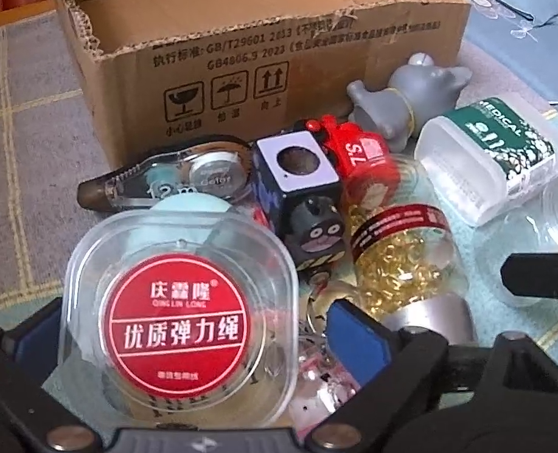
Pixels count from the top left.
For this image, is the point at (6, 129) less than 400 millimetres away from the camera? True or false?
True

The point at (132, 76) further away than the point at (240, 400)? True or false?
True

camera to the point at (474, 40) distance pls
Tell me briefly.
684 millimetres.

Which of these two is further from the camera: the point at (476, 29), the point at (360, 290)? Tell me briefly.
Probably the point at (476, 29).

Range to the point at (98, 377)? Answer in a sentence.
I'd estimate 119 millimetres.

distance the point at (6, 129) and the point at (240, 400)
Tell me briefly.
Roughly 221 millimetres in a straight line.

